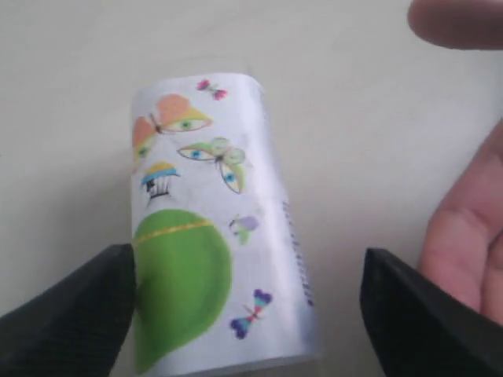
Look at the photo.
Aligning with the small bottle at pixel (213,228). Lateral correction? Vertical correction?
1.4 centimeters left and 1.0 centimeters up
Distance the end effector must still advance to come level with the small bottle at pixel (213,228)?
1.1 centimeters
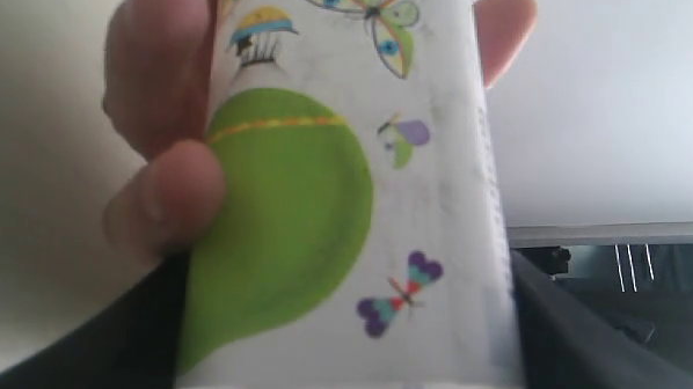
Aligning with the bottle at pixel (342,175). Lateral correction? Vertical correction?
0.3 centimeters left and 3.5 centimeters up
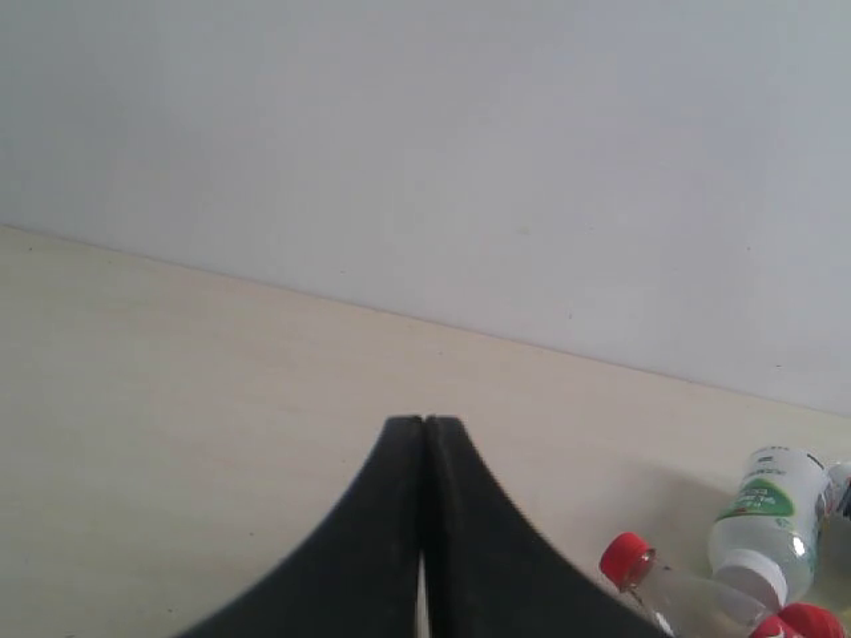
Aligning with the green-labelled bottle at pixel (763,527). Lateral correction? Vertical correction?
21.5 centimeters right and 21.7 centimeters down
